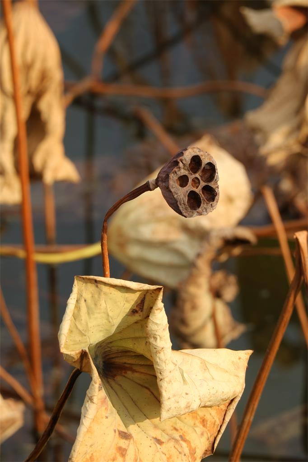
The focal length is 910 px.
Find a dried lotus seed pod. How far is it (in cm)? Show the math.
Location: (190, 182)
Endpoints: (186, 148), (193, 215)
Span in the image = √((193 − 186)² + (215 − 148)²) = 67 px
Physical span ≈ 6.3 cm
Distance = focal length × physical span / span in the image = 910 × 6.3 / 67 = 85.6 cm
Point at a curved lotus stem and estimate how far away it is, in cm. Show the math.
Location: (111, 211)
Endpoints: (103, 274), (149, 180)
Span in the image = √((149 − 103)² + (274 − 180)²) = 105 px
Physical span ≈ 9.7 cm
Distance = focal length × physical span / span in the image = 910 × 9.7 / 105 = 84.1 cm
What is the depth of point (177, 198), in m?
0.846
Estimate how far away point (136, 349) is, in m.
0.912
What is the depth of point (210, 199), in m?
0.852
